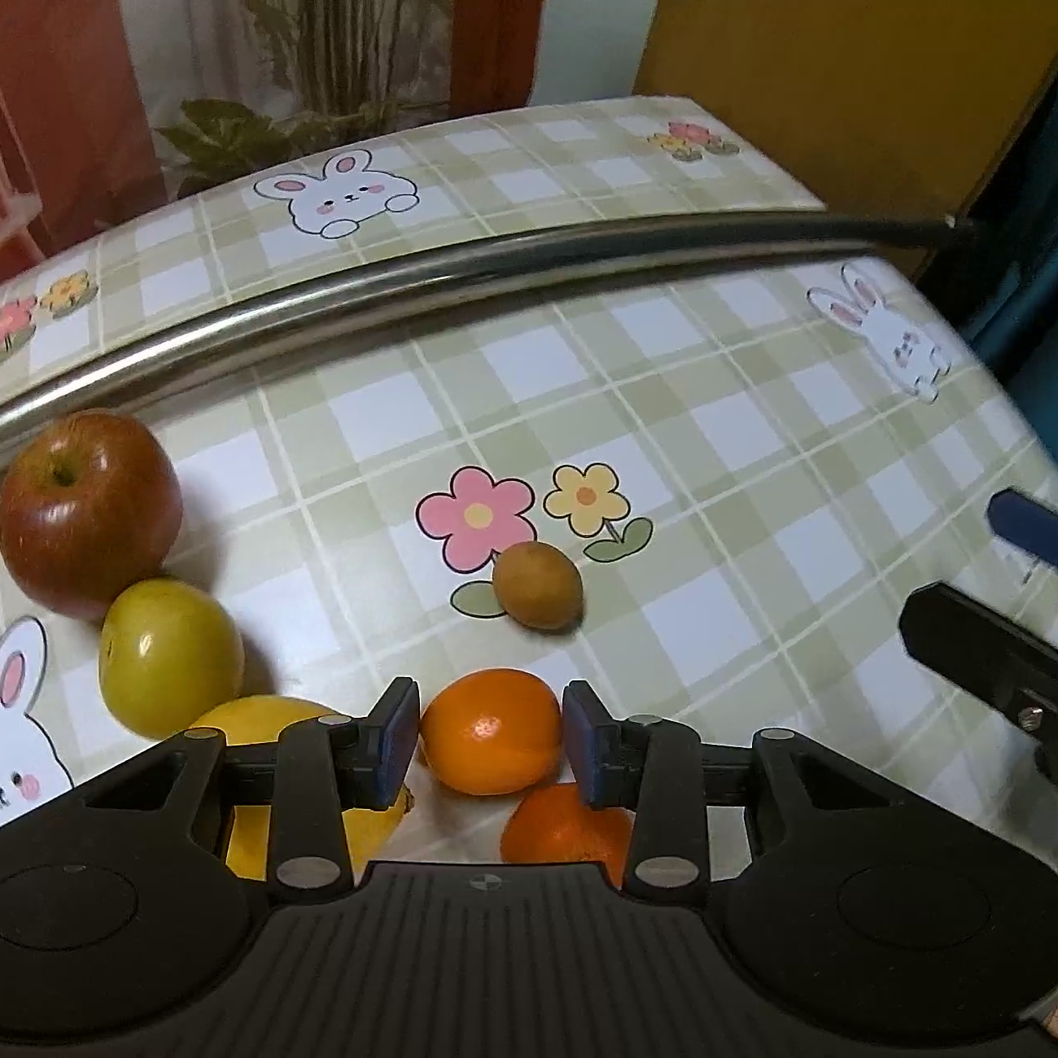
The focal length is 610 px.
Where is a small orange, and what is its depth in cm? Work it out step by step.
Location: (491, 732)
Endpoints: (484, 669), (497, 793)
Span in the image = sqrt((497 - 484)**2 + (793 - 669)**2) = 125 px
Real span ~ 3.4 cm
Depth = focal length * real span / span in the image = 610 * 3.4 / 125 = 16.6 cm
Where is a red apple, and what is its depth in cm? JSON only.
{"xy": [89, 504], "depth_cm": 14.6}
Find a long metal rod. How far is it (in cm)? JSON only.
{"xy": [360, 299], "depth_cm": 22.1}
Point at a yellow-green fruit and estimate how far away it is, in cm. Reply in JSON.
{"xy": [170, 648], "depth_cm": 14.3}
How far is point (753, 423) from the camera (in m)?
0.242
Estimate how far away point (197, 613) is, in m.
0.151
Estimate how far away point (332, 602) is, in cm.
19.6
